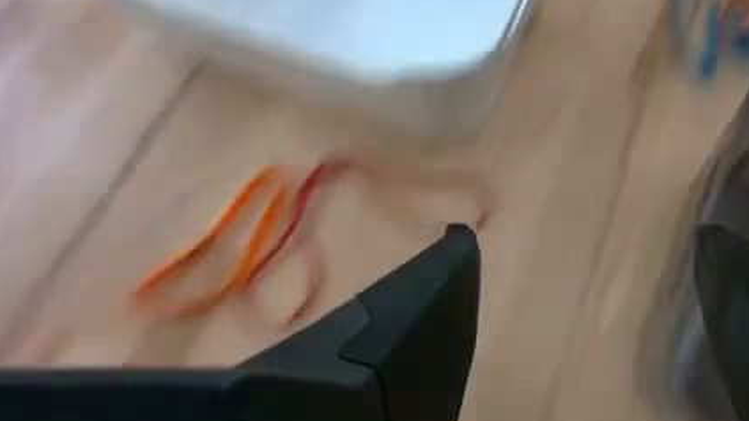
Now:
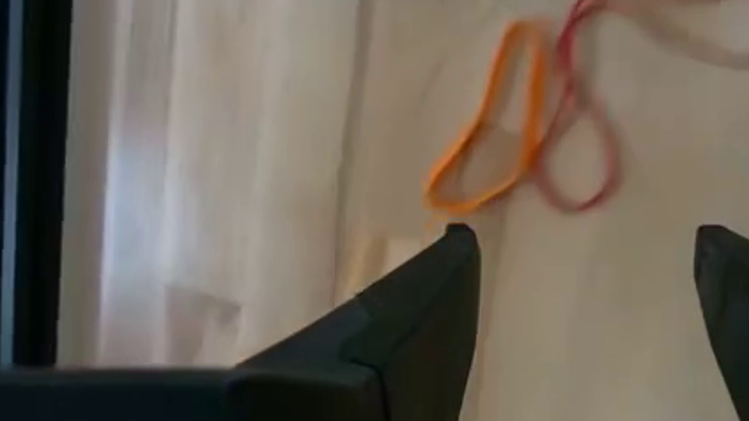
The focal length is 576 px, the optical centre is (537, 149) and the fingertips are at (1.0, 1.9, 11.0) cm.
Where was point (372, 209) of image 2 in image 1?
[66, 305]
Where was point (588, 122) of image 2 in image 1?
[301, 256]
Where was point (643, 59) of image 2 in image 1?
[360, 216]
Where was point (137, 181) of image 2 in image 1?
out of view
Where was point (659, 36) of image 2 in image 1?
[377, 199]
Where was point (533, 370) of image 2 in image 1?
out of view
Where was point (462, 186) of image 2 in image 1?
[176, 289]
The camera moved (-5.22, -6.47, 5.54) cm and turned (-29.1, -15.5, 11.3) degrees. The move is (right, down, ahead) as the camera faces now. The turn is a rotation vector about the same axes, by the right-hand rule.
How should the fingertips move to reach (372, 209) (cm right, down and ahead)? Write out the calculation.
In image 1: (66, 305)
Lens distortion: small
Corrected for the turn = (66, 305) rotated by (29.1, 15.5, -11.3) degrees = (299, 66)
Parallax in y = 66 − 209 = -143 px
Pixels from centre = 66 − 149 = -83 px
Depth = (focal length × move down − pixels from centre × move ahead) / parallax = (576 × (-6.47) − (-83) × 5.54) / (-143) = (-3726.72 − (-459.82)) / (-143) = -3266.9 / (-143) = 22.8 cm
Right of the camera = (x − centre x) × depth / focal length = (372 − 537) × 22.8 / 576 = -6.5 cm
Down from the camera = (y − centre y) × depth / focal length = (209 − 149) × 22.8 / 576 = 2.4 cm
Offset = (right, down, depth) − fingertips = (-6.5, 2.4, 22.8) − (1.0, 1.9, 11.0) = (-7.5, 0.5, 11.8) cm
Is that point where the fingertips would close? no
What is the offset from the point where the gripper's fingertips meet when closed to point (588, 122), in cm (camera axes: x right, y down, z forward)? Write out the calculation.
In image 1: (301, 256)
Lens distortion: small
Corrected for the turn = (301, 256) rotated by (29.1, 15.5, -11.3) degrees = (463, -13)
Parallax in y = -13 − 122 = -135 px
Pixels from centre = -13 − 149 = -162 px
Depth = (focal length × move down − pixels from centre × move ahead) / parallax = (576 × (-6.47) − (-162) × 5.54) / (-135) = (-3726.72 − (-897.48)) / (-135) = -2829.24 / (-135) = 21.0 cm
Right of the camera = (x − centre x) × depth / focal length = (588 − 537) × 21.0 / 576 = 1.9 cm
Down from the camera = (y − centre y) × depth / focal length = (122 − 149) × 21.0 / 576 = -1.0 cm
Offset = (right, down, depth) − fingertips = (1.9, -1.0, 21.0) − (1.0, 1.9, 11.0) = (0.9, -2.9, 10.0) cm
Is that point where the fingertips would close? no
